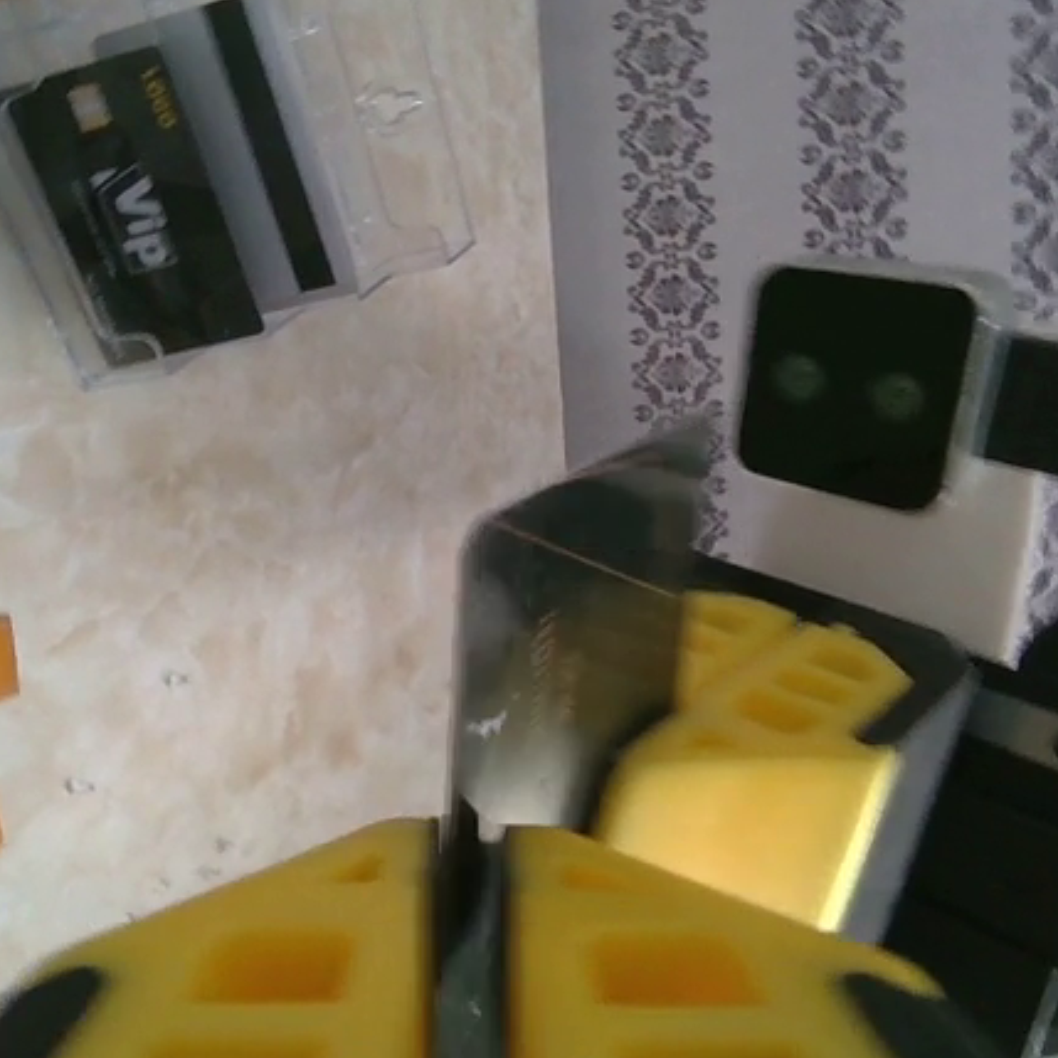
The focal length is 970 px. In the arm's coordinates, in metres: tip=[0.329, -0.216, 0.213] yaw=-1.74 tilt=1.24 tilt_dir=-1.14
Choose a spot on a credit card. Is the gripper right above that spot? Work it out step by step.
Credit card: at (556, 632)
Spot straight below the gripper: left of the image
Error right in the image: about 0.000 m
Error up in the image: about 0.023 m
Image right, in the arm's axes = (cos(yaw), sin(yaw)) = (cos(-1.74), sin(-1.74)) = (-0.168, -0.986)
Image up, in the arm's axes = (-sin(yaw), cos(yaw)) = (0.986, -0.168)
Move = error right * image right + error up * image up = 0.000 * (-0.168, -0.986) + 0.023 * (0.986, -0.168) = (0.023, -0.004) m
Goal = tip + move = (0.329, -0.216) + (0.023, -0.004) = (0.352, -0.220) m
Distance to move = sqrt(0.023^2 + (-0.004)^2) = 0.023 m
Lined up (within 0.02 m)? 0.023 >= 0.02, so no
